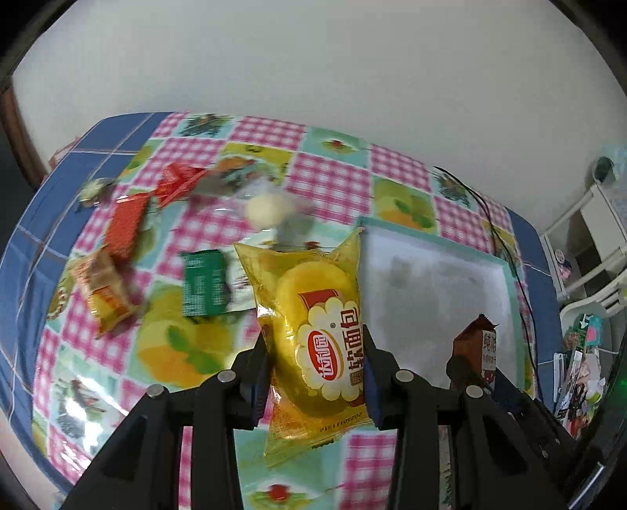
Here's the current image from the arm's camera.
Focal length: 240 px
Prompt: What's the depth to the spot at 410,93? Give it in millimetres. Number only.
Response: 310

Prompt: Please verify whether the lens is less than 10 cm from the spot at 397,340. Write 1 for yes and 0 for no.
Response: 0

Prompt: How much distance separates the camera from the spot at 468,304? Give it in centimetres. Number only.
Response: 29.1

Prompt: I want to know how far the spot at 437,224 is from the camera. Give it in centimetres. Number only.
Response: 34.3

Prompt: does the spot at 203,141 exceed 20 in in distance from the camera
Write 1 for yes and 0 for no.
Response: 0

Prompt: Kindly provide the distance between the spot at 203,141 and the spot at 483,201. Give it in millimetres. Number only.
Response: 531

